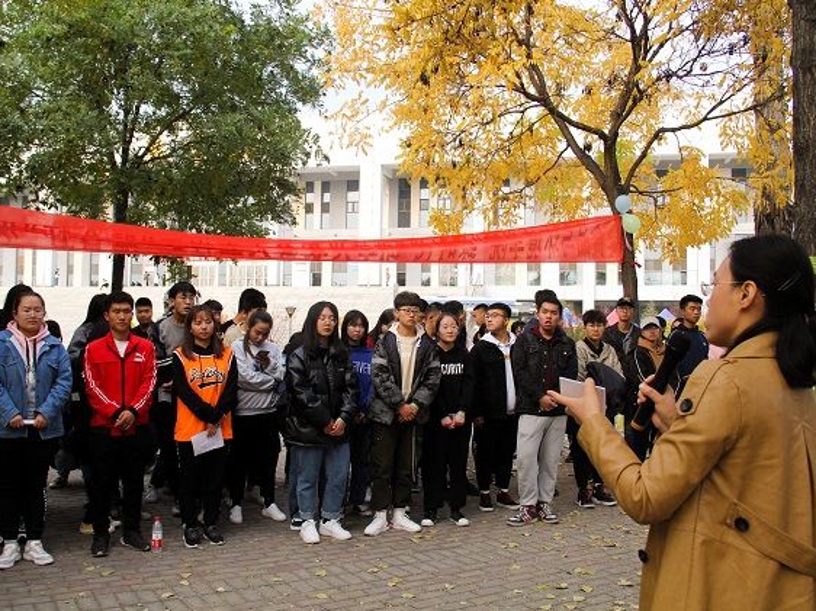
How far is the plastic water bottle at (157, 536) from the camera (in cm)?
592.2
